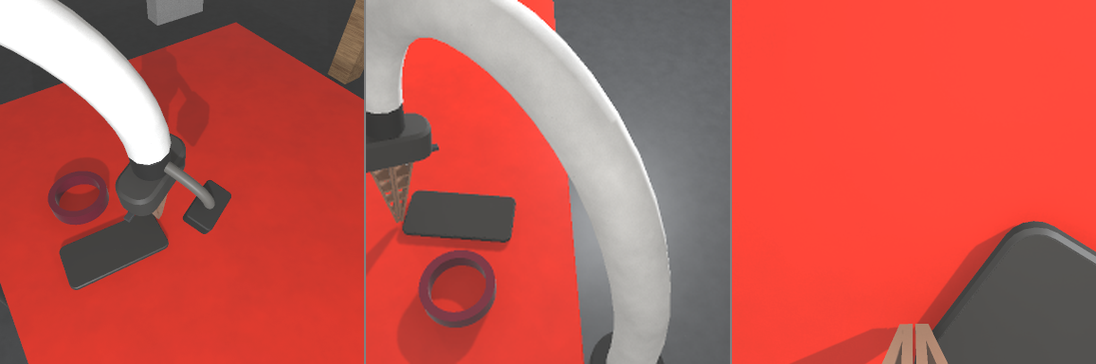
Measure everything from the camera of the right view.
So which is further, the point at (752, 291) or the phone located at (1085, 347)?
It's the point at (752, 291).
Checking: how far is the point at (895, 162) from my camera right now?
Approximately 12.4 centimeters.
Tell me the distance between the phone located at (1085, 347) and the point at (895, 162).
~8.7 centimeters
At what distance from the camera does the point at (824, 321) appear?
The point at (824, 321) sits about 14.8 centimeters away.
